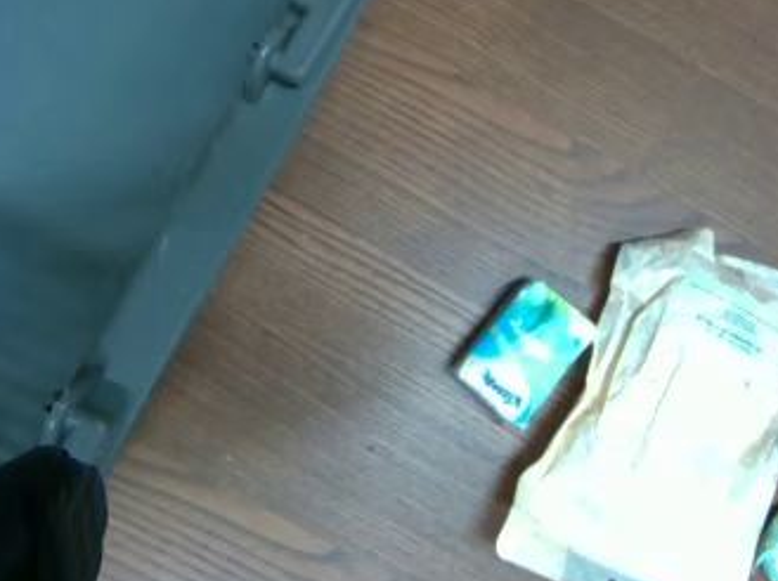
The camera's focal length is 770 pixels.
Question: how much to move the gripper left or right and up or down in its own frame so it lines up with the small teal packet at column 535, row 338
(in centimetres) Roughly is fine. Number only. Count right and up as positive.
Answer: [4, -18]

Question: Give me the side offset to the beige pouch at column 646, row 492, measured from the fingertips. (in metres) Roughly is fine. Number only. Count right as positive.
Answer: 0.11

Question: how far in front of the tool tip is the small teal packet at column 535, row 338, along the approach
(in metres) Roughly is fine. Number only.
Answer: 0.30

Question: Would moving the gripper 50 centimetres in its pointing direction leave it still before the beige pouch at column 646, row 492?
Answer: No

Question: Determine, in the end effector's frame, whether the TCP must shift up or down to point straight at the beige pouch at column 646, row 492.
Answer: down

